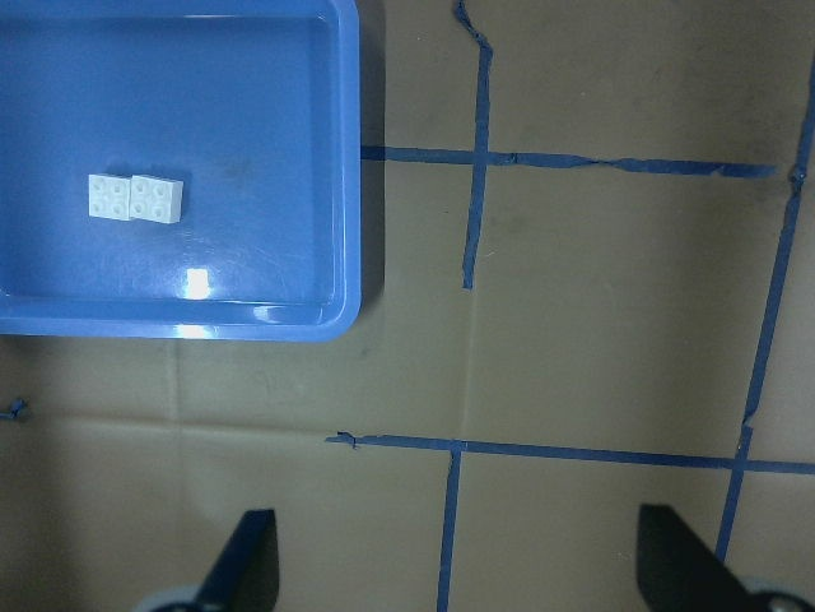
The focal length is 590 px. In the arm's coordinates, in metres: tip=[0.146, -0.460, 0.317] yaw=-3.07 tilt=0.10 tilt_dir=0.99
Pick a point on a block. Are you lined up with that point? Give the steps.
Block: pixel (154, 196)
Going straight down, the gripper lands at: (451, 307)
Error right in the image: about -0.225 m
Error up in the image: about 0.092 m
Image right, in the arm's axes = (cos(yaw), sin(yaw)) = (cos(-3.07), sin(-3.07)) = (-0.997, -0.072)
Image up, in the arm's axes = (-sin(yaw), cos(yaw)) = (0.072, -0.997)
Move = error right * image right + error up * image up = -0.225 * (-0.997, -0.072) + 0.092 * (0.072, -0.997) = (0.231, -0.076) m
New position = tip + move = (0.146, -0.460) + (0.231, -0.076) = (0.377, -0.536) m
Length of the move = sqrt(0.231^2 + (-0.076)^2) = 0.243 m
Lined up (within 0.02 m)? 0.243 >= 0.02, so no
